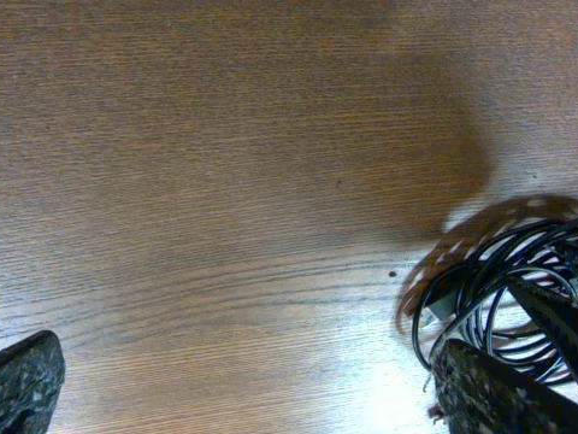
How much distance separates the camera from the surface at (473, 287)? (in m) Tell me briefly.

0.240 m from the camera.

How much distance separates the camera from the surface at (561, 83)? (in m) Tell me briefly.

0.216 m from the camera.

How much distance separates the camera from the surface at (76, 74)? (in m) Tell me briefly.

0.162 m from the camera.

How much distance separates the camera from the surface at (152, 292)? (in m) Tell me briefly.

0.205 m from the camera.

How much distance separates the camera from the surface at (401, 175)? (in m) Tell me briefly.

0.214 m from the camera.

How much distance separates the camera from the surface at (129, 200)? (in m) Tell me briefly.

0.186 m from the camera.

